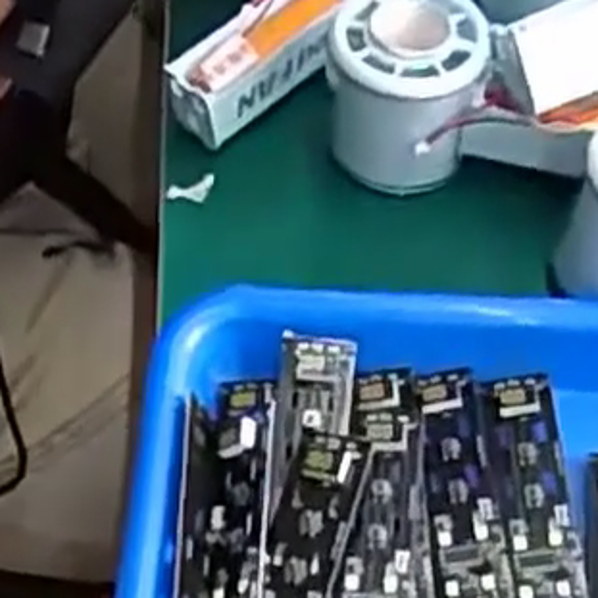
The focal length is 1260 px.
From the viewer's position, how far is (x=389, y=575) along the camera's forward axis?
36.9cm

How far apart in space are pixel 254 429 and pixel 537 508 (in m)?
0.09

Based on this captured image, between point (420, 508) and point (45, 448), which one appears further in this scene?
point (45, 448)

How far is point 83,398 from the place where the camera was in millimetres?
616

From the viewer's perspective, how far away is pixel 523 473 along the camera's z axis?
39.8cm

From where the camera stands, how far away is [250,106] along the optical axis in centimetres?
49.0

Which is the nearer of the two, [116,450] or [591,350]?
[591,350]

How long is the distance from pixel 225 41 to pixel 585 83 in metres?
0.14

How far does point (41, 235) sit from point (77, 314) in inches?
2.63

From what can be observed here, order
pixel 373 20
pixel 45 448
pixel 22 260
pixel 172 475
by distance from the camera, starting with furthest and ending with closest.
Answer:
pixel 22 260
pixel 45 448
pixel 373 20
pixel 172 475

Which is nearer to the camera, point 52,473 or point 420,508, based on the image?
point 420,508

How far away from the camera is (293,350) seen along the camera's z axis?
405mm

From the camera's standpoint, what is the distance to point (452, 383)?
0.41 metres

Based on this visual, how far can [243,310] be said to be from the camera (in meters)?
0.42

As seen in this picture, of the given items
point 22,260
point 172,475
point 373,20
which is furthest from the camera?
point 22,260

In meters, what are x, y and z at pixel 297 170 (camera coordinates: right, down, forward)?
(-0.001, -0.051, 0.501)

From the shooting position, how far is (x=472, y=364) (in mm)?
416

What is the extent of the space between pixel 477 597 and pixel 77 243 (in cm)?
41.6

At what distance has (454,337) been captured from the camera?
411 millimetres

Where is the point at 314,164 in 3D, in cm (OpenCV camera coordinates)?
(0.6, -5.3, 50.3)

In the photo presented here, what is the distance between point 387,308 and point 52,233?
345 millimetres

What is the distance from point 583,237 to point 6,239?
36.5 cm

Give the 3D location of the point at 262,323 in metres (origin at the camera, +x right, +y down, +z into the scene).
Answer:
(-0.012, 0.008, 0.416)
